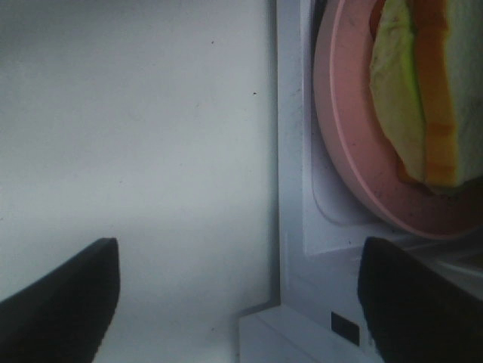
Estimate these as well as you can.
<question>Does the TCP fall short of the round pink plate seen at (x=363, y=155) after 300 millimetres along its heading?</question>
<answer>no</answer>
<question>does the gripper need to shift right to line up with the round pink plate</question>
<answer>yes</answer>
